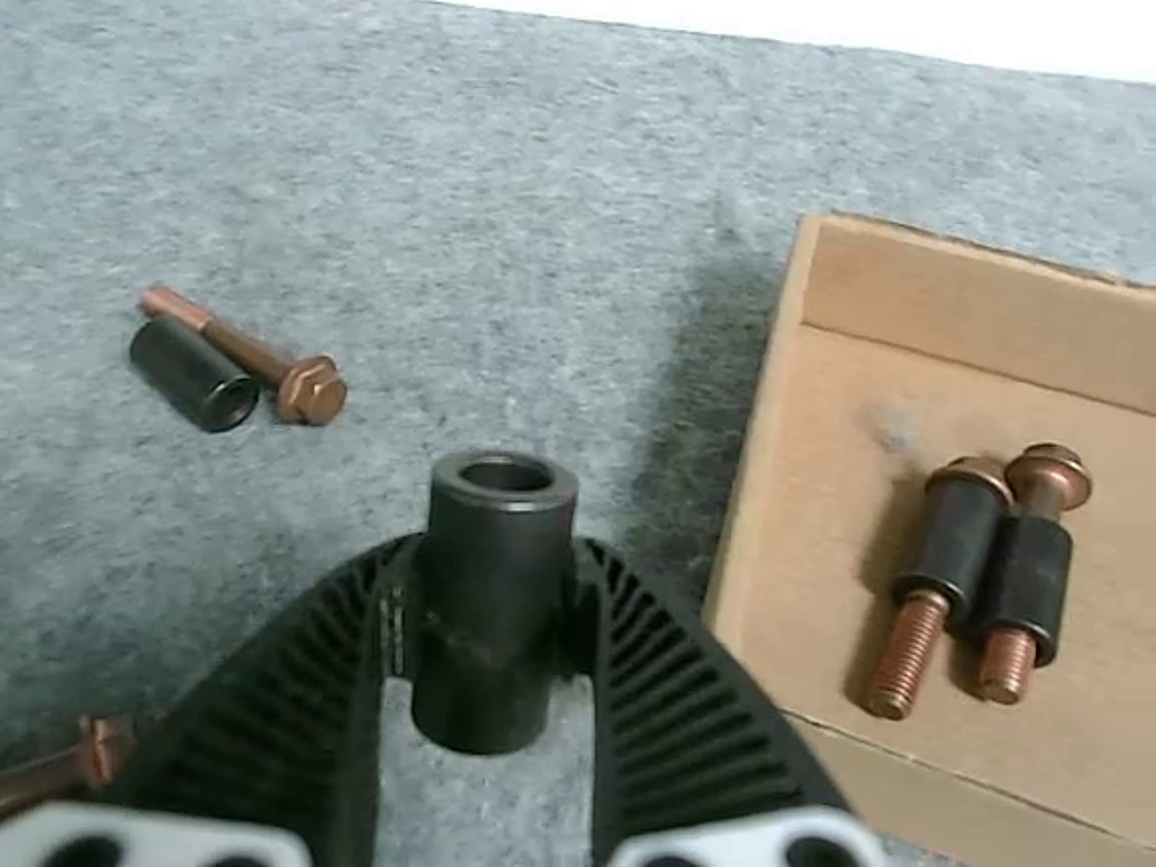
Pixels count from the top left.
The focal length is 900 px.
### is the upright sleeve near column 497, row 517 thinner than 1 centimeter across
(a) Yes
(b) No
(b) No

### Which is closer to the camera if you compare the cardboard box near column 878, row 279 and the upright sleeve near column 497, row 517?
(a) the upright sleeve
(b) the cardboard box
(a) the upright sleeve

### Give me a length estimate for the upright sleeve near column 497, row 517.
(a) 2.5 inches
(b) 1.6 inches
(b) 1.6 inches

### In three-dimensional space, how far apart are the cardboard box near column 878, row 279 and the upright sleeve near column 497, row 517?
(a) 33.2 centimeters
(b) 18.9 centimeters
(b) 18.9 centimeters

